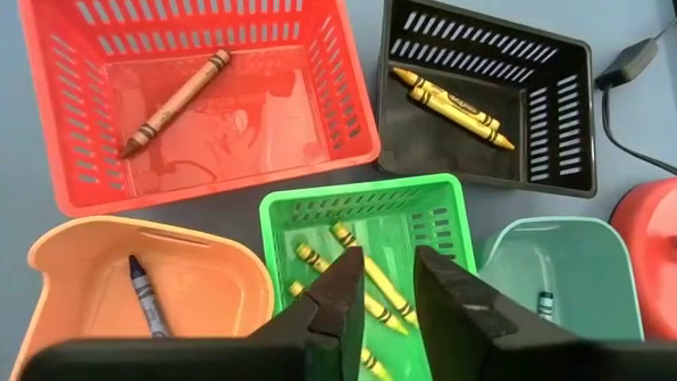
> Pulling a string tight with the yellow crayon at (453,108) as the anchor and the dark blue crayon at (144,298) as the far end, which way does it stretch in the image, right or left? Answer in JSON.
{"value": "left"}
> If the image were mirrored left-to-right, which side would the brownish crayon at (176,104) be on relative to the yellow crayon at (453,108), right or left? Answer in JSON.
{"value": "right"}
